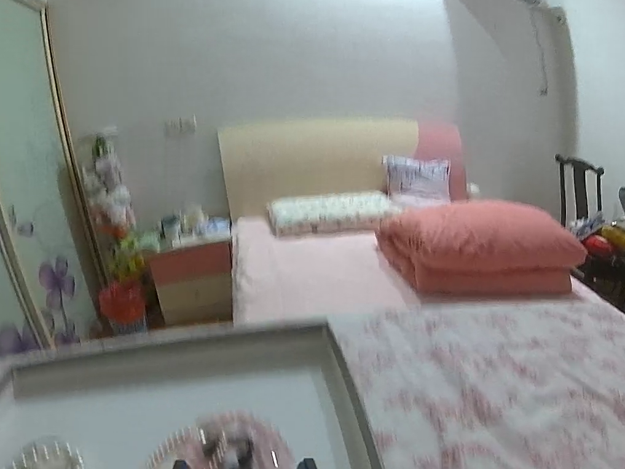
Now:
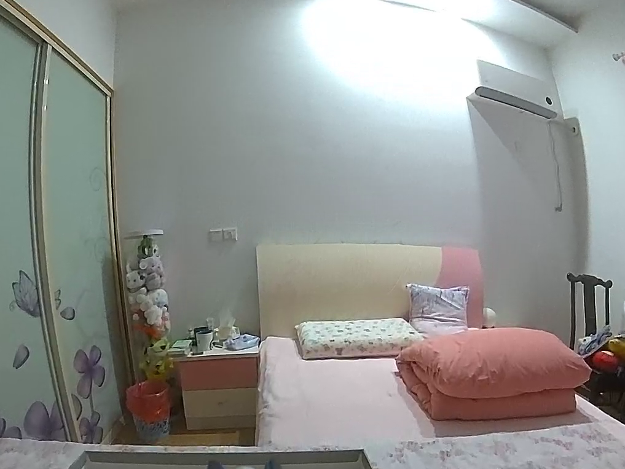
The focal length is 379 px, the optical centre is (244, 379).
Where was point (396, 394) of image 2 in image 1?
[377, 269]
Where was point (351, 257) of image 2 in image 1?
[321, 134]
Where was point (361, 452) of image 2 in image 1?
[325, 325]
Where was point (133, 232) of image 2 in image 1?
[85, 136]
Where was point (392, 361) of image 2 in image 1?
[371, 235]
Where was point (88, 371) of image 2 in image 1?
[56, 284]
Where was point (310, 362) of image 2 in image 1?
[284, 242]
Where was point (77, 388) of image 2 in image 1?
[47, 303]
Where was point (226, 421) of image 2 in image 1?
[204, 311]
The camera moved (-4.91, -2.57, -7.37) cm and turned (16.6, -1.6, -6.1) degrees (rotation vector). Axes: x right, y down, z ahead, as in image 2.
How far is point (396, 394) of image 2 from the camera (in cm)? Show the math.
Same point in image 1: (377, 269)
Lens distortion: too large to triangulate
Estimated depth ~ 139.1 cm
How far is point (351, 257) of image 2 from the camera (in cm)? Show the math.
Same point in image 1: (321, 134)
Lens distortion: too large to triangulate
Estimated depth ~ 213.0 cm
